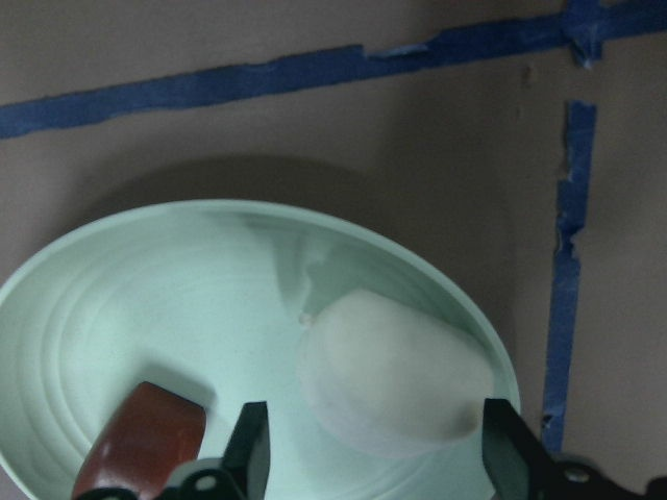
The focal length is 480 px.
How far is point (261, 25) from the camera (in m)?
0.137
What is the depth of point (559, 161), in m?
0.155
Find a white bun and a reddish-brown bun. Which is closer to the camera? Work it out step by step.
White bun: at (396, 380), depth ≈ 15.6 cm
Reddish-brown bun: at (141, 443), depth ≈ 17.7 cm
Compare the depths: 15.6 < 17.7
Answer: white bun
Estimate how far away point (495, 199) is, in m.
0.162
